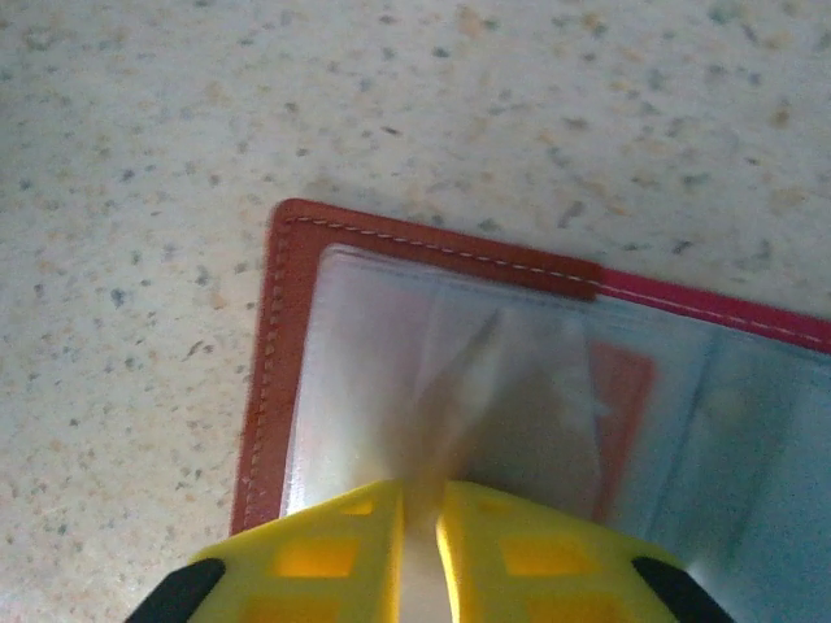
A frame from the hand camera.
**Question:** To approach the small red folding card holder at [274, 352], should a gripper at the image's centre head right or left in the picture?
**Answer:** Left

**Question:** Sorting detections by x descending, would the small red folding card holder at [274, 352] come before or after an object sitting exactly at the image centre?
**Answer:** After

